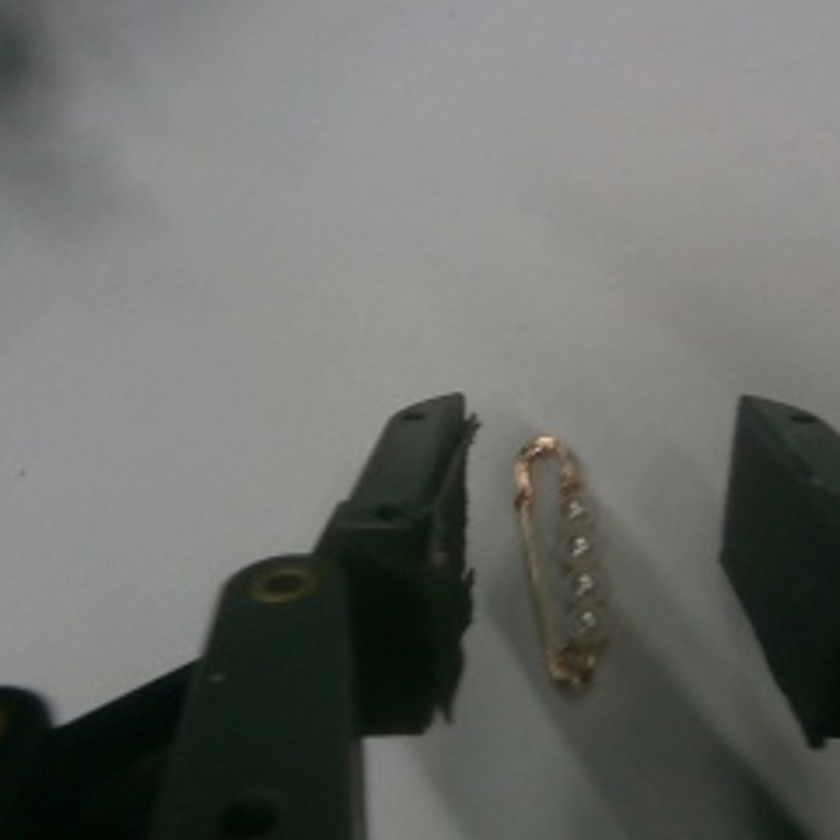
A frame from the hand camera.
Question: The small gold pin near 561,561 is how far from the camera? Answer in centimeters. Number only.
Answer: 11.9

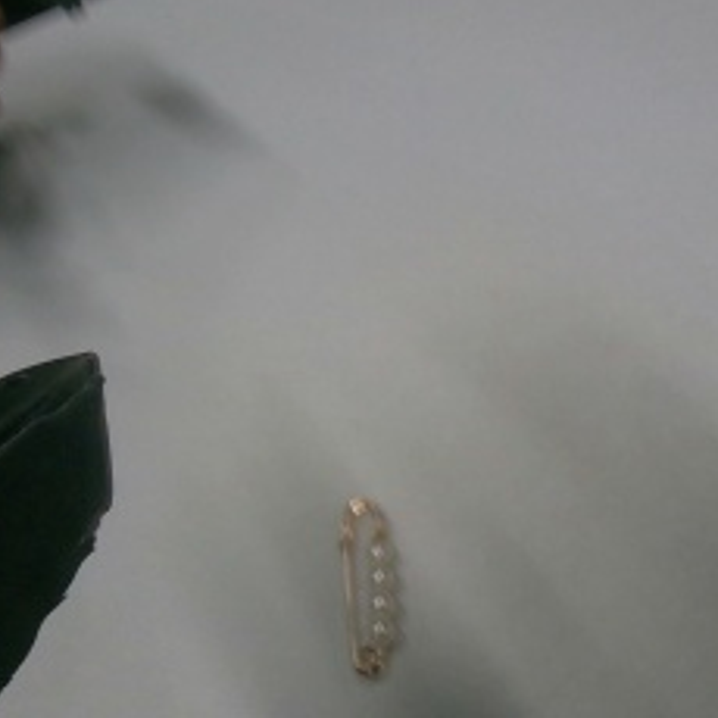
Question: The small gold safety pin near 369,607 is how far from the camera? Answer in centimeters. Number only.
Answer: 14.9

